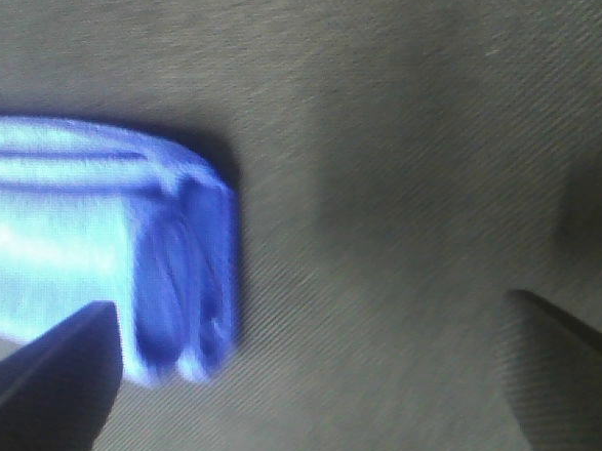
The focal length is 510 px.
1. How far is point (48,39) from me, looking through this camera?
Roughly 212 mm.
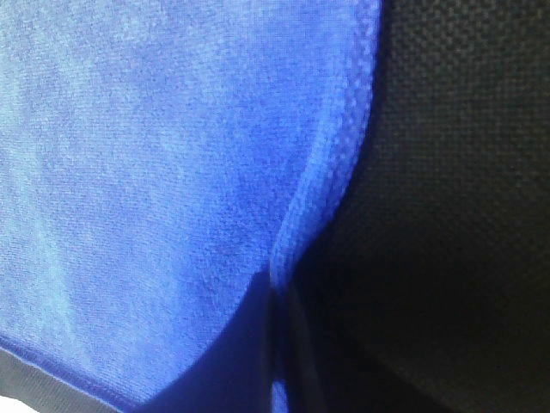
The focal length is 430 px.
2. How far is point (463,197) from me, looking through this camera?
Roughly 87 mm.
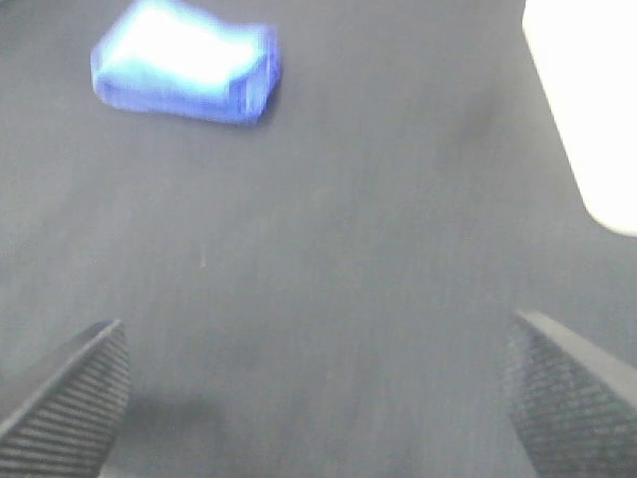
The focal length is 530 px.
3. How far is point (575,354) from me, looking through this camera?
Roughly 96 mm.
